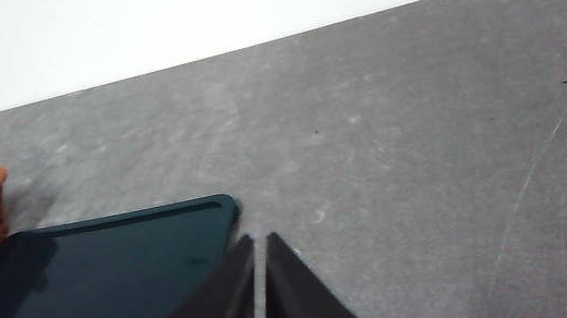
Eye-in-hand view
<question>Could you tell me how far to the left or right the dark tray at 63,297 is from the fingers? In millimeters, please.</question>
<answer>Best guess: 162 millimeters left.</answer>
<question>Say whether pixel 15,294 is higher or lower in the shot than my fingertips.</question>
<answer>Pixel 15,294 is lower in the shot.</answer>
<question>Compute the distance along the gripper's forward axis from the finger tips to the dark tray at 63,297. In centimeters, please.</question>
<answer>23.1 centimeters forward.</answer>
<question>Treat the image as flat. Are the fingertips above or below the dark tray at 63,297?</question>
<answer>In the image, the fingertips are above the dark tray at 63,297.</answer>
